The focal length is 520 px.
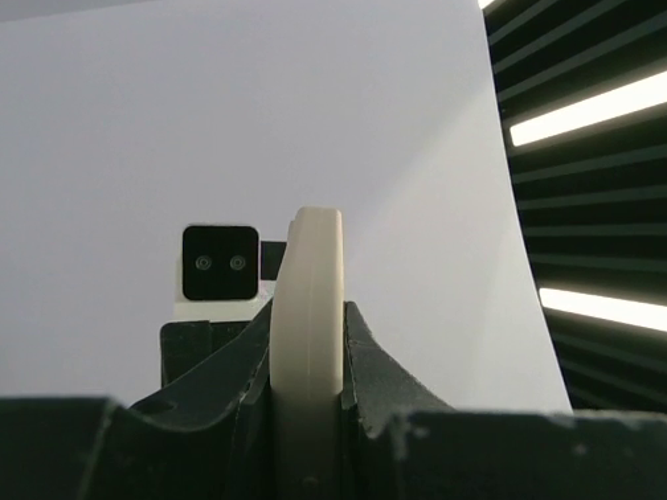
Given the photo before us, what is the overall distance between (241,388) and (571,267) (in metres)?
2.932

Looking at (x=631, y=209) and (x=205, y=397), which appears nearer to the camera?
(x=205, y=397)

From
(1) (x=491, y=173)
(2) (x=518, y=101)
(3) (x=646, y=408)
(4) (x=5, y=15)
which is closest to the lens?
(4) (x=5, y=15)

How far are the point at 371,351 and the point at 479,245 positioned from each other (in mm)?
879

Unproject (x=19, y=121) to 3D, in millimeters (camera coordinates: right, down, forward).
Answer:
(-444, -183, 728)

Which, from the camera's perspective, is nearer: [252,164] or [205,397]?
[205,397]

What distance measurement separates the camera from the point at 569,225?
264.7cm

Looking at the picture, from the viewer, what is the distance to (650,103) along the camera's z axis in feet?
6.613

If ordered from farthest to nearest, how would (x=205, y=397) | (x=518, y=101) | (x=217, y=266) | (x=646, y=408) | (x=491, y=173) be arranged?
1. (x=518, y=101)
2. (x=646, y=408)
3. (x=491, y=173)
4. (x=217, y=266)
5. (x=205, y=397)

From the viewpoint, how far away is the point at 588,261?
2.553 meters

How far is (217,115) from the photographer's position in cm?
80.4

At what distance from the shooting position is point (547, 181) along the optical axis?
274.7 cm

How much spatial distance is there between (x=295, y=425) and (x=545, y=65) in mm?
2918

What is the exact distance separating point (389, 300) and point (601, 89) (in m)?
1.939

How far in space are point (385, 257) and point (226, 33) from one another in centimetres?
44.1

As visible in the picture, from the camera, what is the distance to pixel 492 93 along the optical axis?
0.950m

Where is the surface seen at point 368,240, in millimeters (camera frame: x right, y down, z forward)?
(60, -17, 883)

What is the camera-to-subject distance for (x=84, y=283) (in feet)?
2.470

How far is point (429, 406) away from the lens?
7.7cm

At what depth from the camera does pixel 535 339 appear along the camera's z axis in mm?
962

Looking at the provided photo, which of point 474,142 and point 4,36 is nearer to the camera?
point 4,36

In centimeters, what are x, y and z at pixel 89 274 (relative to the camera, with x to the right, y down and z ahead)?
(-35.5, 3.6, 75.4)

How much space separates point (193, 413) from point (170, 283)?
75.0cm
